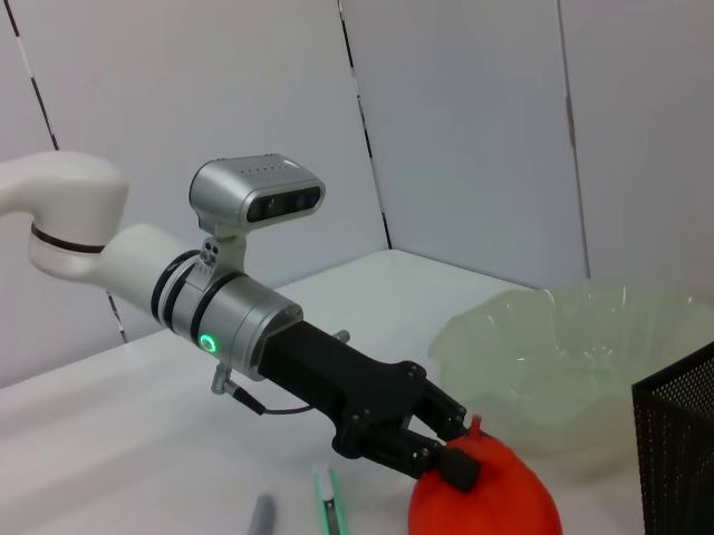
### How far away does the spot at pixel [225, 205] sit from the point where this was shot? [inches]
15.5 in from the camera.

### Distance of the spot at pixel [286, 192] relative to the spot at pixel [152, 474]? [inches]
It's about 11.6 in.

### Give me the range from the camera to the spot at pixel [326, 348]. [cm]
Somewhere near 41.4 cm.

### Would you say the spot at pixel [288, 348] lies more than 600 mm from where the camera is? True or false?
False.

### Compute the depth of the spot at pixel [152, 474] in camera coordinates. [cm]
Estimated at 56.7 cm.

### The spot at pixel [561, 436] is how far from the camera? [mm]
About 474 mm from the camera.

